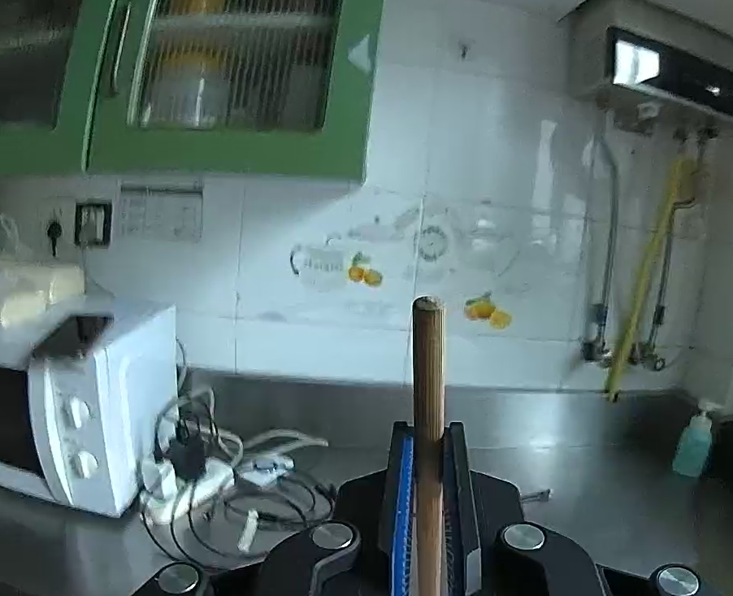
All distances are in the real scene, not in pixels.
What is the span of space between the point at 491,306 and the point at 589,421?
13.55 inches

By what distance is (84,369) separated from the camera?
1.808 feet

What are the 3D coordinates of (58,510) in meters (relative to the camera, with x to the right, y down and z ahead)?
(-0.466, 0.304, 0.592)

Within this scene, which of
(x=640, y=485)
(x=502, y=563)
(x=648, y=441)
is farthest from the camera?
(x=648, y=441)

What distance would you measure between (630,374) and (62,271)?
1.144 meters

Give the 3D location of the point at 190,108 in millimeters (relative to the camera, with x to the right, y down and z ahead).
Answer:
(-264, -275, 668)

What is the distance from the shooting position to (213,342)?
0.931m

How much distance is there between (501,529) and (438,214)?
0.860m

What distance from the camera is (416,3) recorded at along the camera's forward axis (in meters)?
0.833

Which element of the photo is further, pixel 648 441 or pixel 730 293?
pixel 648 441

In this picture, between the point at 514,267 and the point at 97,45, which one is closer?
the point at 97,45

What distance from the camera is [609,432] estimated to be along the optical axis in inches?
38.53

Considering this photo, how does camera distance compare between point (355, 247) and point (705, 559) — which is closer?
point (705, 559)

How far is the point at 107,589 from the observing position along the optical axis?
0.470 m

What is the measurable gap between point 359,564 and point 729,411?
1095mm

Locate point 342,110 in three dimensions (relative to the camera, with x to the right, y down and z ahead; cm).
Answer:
(-3.2, -21.9, 56.2)

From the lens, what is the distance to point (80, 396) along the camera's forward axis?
557 mm

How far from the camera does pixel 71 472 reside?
1.887 ft

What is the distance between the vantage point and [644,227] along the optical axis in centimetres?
91.7

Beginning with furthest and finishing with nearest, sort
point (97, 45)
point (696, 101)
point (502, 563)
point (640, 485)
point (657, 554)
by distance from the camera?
point (640, 485), point (696, 101), point (657, 554), point (97, 45), point (502, 563)

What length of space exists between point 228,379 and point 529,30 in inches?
35.16

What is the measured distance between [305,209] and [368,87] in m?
0.367

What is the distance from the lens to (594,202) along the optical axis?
0.909m
